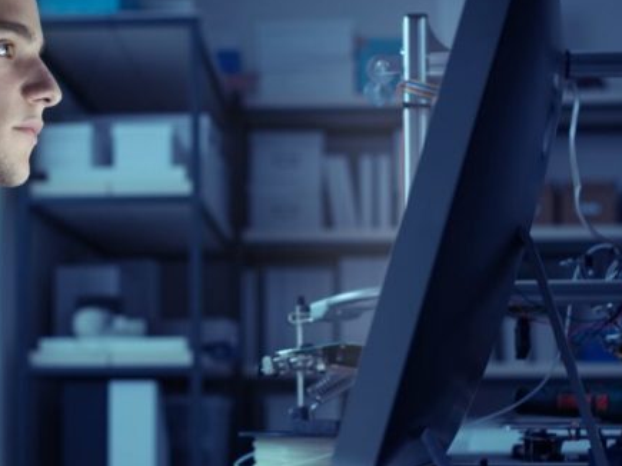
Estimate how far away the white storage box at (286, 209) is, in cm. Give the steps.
Edge pixels: (249, 209), (323, 209)
Physical span ~ 22.9 cm
Span in the image = 323 - 249 = 74 px
Focal length ~ 1210 px
Depth = focal length * physical span / span in the image = 1210 * 22.9 / 74 = 374.4 cm
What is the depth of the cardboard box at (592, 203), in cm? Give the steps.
Edge pixels: (557, 202), (620, 202)
Physical span ~ 18.9 cm
Span in the image = 620 - 557 = 63 px
Depth = focal length * physical span / span in the image = 1210 * 18.9 / 63 = 363.0 cm
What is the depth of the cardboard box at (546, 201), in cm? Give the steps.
Edge pixels: (546, 182), (545, 225)
Physical span ~ 13.1 cm
Span in the image = sqrt((546 - 545)**2 + (225 - 182)**2) = 43 px
Depth = focal length * physical span / span in the image = 1210 * 13.1 / 43 = 368.6 cm
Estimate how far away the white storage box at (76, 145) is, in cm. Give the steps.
Edge pixels: (34, 153), (110, 153)
Physical span ~ 18.4 cm
Span in the image = 110 - 34 = 76 px
Depth = focal length * physical span / span in the image = 1210 * 18.4 / 76 = 292.9 cm
